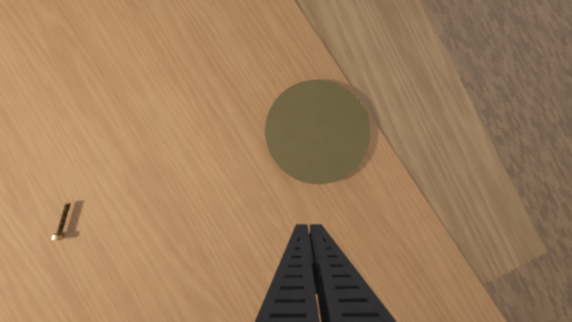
How far away from the viewer does the spot at pixel (x=340, y=88) sit? Answer in cm.
Answer:
approx. 22.0 cm
How far does the camera sit from the spot at pixel (x=63, y=243)? Answer in cm.
Answer:
approx. 20.2 cm
What's the distance from my viewpoint to the coaster @ (x=317, y=131)? Answer in cm.
Answer:
approx. 21.6 cm
How far back from the lens is the bolt @ (x=62, y=224)? Answer in cm.
Answer:
approx. 19.9 cm
Which one is deeper in the image, the spot at pixel (x=391, y=307) or the spot at pixel (x=459, y=36)?
Answer:
the spot at pixel (x=459, y=36)
